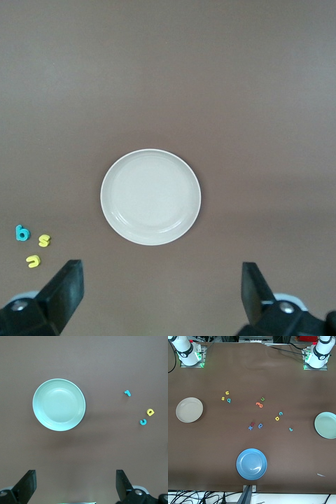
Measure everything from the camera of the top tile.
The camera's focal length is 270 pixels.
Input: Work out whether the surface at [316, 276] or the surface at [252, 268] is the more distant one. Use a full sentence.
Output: Given the surface at [316, 276] and the surface at [252, 268], the farther one from the lens is the surface at [316, 276].
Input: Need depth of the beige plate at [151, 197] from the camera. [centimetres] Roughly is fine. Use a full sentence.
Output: In camera coordinates, the beige plate at [151, 197] has a depth of 56 cm.
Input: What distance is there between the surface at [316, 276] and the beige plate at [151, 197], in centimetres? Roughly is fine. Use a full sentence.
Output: The surface at [316, 276] and the beige plate at [151, 197] are 40 cm apart.
